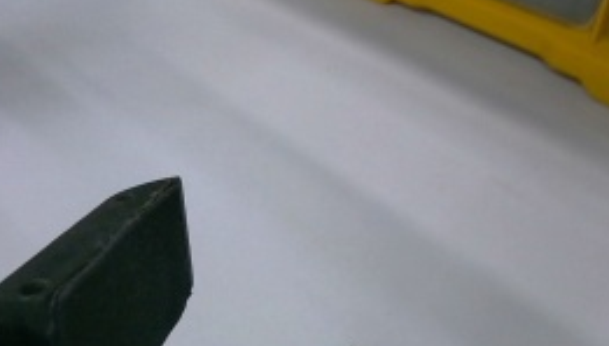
Looking through the camera, the spot at 59,78 is about 31.8 cm away.
Measured from the camera, the spot at 87,85 is 30.9 cm away.
Looking at the spot at 381,342 and the spot at 40,3, what sits nearer the lens is the spot at 381,342.
The depth of the spot at 453,36 is 28.4 cm.
The distance between the lens and the spot at 283,68 is 29.0 cm.
